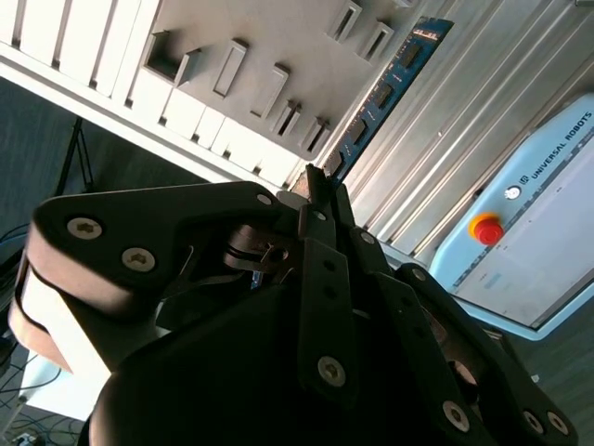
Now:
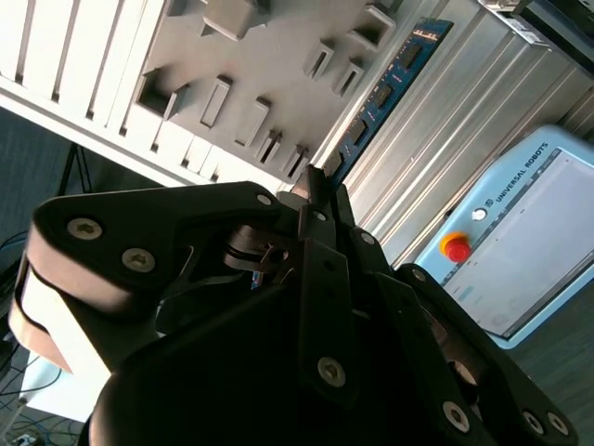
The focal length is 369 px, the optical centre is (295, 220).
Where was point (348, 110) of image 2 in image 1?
[373, 78]
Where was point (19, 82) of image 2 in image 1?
[17, 47]
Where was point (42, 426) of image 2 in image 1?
[42, 424]
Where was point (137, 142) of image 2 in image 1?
[144, 115]
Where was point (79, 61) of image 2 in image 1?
[82, 23]
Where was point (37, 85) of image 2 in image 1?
[36, 51]
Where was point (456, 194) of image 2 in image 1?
[486, 171]
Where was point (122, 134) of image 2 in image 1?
[128, 105]
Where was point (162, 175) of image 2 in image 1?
[171, 151]
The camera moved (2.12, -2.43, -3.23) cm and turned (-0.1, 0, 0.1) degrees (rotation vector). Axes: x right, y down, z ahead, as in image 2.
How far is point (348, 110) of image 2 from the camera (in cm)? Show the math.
Match in image 1: (373, 78)
Lens distortion: small
Without the rotation = (373, 78) rotated by (0.1, 0, -0.1) degrees = (373, 77)
Parallax in y = 77 - 110 = -33 px
Pixels from centre = 77 - 220 = -143 px
Depth = (focal length * move down - pixels from centre * move ahead) / parallax = (369 * (-2.43) - (-143) * (-3.23)) / (-33) = (-896.67 - 461.89) / (-33) = -1358.56 / (-33) = 41.2 cm
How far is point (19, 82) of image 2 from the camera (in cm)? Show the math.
Match in image 1: (17, 47)
Lens distortion: small
Without the rotation = (17, 47) rotated by (0.1, 0, -0.1) degrees = (16, 47)
Parallax in y = 47 - 82 = -35 px
Pixels from centre = 47 - 220 = -173 px
Depth = (focal length * move down - pixels from centre * move ahead) / parallax = (369 * (-2.43) - (-173) * (-3.23)) / (-35) = (-896.67 - 558.79) / (-35) = -1455.46 / (-35) = 41.6 cm
